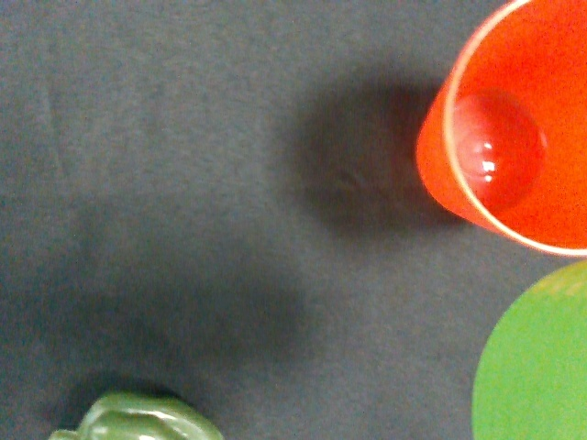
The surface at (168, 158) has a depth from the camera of twenty-four centimetres.
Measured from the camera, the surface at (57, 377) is twenty-four centimetres away.
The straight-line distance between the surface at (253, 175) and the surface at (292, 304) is six centimetres.
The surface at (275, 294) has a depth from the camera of twenty-four centimetres.
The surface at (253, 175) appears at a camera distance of twenty-four centimetres.
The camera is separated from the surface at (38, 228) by twenty-four centimetres.
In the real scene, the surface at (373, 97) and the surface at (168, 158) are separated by nine centimetres, point to point.
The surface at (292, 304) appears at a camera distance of twenty-four centimetres.
